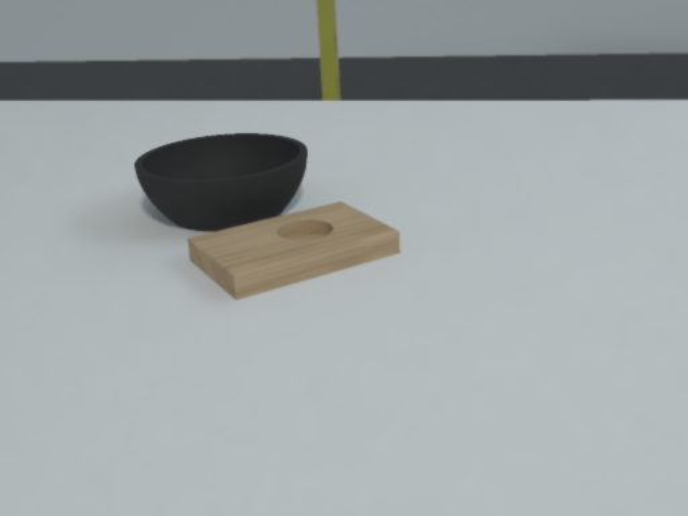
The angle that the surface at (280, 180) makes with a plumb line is 11°.
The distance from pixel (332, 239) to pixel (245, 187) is 4.7 cm.
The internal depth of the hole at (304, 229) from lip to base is 0.6 cm.
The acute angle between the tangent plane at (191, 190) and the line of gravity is 8°.
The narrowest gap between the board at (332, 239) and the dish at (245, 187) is 1.0 cm.
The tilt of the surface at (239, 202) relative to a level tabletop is 69°.
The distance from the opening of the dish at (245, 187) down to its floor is 2.3 cm.
